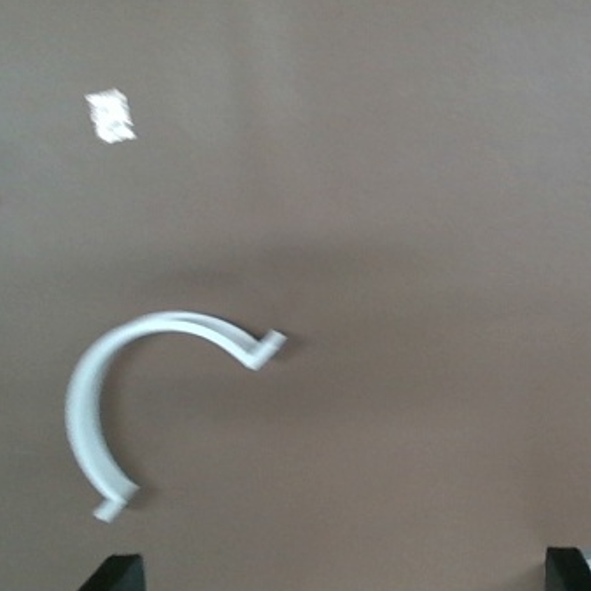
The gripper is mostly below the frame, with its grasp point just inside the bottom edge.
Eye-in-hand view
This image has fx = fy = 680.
- left/right shift for the white C-shaped clip at (252, 352): Left: 8.9cm
- the white C-shaped clip at (252, 352) offset from fingertips along pointing direction: 32.0cm
- up-down alignment to the white C-shaped clip at (252, 352), tool frame: Up: 0.3cm
